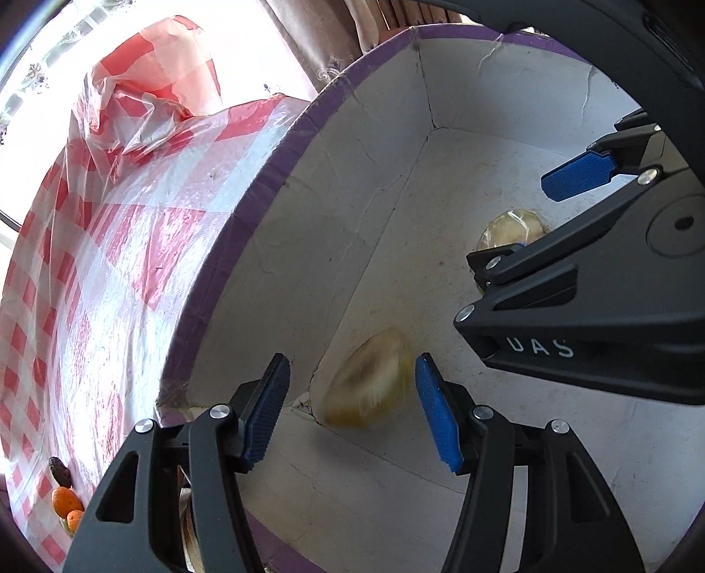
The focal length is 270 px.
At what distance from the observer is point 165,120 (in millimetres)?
175

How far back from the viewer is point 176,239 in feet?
0.392

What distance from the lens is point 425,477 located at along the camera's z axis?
13.3cm

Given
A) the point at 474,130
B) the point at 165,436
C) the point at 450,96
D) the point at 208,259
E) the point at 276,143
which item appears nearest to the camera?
the point at 165,436

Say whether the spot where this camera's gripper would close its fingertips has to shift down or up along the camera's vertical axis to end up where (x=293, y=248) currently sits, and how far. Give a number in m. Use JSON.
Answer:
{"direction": "up", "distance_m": 0.057}

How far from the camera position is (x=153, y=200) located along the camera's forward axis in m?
0.159

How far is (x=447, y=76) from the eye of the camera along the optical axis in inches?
6.72

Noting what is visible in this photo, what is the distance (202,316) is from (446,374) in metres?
0.138

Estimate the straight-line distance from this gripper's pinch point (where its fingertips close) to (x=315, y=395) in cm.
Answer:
6.5

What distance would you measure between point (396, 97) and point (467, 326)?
180 millimetres

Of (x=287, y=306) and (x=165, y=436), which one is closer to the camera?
(x=165, y=436)

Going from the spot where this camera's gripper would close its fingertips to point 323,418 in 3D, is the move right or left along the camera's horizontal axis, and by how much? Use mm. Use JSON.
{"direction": "left", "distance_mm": 20}

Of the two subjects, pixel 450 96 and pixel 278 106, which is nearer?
pixel 278 106

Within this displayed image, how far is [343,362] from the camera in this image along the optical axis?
18.0cm

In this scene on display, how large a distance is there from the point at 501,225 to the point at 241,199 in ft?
0.467

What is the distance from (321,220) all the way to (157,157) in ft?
0.766

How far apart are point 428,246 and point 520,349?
140 mm

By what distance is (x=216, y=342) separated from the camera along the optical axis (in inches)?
4.05

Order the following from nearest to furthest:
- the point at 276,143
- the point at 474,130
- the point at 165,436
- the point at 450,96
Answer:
the point at 165,436 < the point at 276,143 < the point at 450,96 < the point at 474,130

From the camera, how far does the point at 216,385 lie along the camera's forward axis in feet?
0.345

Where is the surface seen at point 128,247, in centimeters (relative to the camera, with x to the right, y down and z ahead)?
(-16.9, -3.4, 15.0)

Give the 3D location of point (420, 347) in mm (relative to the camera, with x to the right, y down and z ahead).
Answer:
(43, 35, 168)

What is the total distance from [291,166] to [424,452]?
17.4cm

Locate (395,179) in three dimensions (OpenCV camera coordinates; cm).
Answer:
(3.3, -9.1, 20.3)

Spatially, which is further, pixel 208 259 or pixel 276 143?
pixel 276 143

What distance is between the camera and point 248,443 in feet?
0.214

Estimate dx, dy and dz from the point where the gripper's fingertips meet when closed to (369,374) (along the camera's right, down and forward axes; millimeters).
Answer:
(9, 10, 14)
